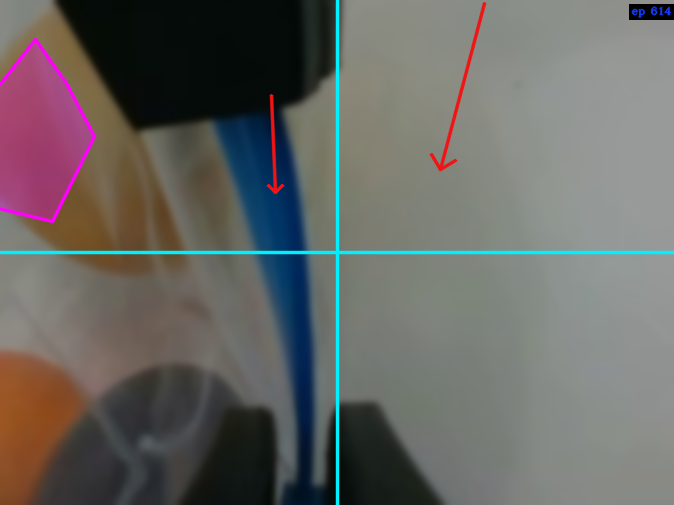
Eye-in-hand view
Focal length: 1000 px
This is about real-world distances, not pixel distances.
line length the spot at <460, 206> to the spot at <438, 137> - 0.018 m
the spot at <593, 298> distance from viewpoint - 0.235 m
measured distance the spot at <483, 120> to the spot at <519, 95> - 0.011 m
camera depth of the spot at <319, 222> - 0.274 m
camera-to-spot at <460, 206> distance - 0.252 m
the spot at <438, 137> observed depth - 0.254 m
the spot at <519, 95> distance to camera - 0.242 m
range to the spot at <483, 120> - 0.248 m
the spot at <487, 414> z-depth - 0.249 m
